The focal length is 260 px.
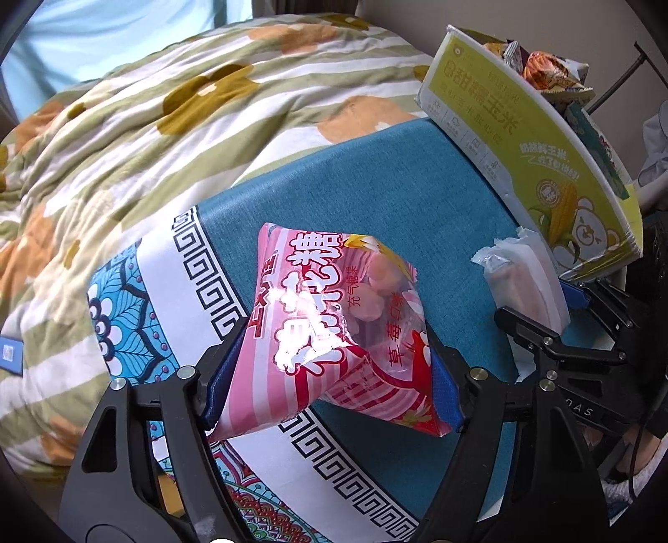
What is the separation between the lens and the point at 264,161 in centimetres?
39.5

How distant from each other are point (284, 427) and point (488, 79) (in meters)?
0.334

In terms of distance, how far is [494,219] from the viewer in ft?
0.754

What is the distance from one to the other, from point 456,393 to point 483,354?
0.482 ft

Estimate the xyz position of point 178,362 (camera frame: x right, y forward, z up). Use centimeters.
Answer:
(-10.5, 14.0, -7.2)

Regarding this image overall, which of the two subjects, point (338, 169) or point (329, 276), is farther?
point (338, 169)

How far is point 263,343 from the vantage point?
0.243ft

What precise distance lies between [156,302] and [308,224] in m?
0.131

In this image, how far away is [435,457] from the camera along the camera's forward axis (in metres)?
0.141

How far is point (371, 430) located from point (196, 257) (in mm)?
175

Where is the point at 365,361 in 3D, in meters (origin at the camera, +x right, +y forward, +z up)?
(0.010, 0.073, -0.032)

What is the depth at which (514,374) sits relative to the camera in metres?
0.172

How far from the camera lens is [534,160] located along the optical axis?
174mm

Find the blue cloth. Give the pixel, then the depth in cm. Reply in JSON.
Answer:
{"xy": [376, 188], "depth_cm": 21.7}

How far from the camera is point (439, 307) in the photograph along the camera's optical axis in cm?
18.6

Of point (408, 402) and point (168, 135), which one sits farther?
point (168, 135)

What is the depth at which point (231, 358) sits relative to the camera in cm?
7.7

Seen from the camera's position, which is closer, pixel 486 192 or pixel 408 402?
pixel 408 402

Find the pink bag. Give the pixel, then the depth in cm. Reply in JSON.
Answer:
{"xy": [334, 330], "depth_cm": 7.4}
